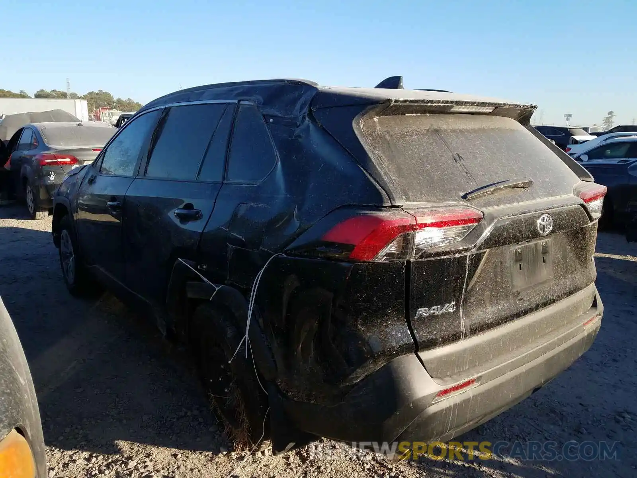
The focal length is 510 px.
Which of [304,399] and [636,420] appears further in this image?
[636,420]

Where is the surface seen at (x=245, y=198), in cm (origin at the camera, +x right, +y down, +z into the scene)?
(-35, -19, 242)

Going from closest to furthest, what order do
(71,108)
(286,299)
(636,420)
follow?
1. (286,299)
2. (636,420)
3. (71,108)

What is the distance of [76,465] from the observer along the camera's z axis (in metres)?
2.63

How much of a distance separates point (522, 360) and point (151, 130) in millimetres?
2786

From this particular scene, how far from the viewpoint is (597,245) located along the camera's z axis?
741cm

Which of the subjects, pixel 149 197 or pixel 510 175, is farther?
pixel 149 197

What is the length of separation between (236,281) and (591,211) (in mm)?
1861

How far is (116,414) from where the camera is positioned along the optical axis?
121 inches

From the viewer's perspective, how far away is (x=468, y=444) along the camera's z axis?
2842 mm

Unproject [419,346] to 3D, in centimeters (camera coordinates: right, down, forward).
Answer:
(39, 42, 197)

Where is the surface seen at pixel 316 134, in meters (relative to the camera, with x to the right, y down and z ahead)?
(-0.01, -0.45, 2.20)

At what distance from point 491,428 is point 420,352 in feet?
4.49

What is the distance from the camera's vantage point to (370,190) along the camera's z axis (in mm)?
1963

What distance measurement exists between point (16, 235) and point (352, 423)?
7.30 m

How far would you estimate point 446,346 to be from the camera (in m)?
2.03

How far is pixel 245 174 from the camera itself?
252 cm

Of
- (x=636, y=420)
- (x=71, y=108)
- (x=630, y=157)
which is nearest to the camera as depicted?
(x=636, y=420)

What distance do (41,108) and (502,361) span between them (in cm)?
3700

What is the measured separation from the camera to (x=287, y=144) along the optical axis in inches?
90.7

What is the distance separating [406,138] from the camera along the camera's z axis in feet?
7.29

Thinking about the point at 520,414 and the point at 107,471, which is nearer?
the point at 107,471

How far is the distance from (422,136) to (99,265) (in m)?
3.00
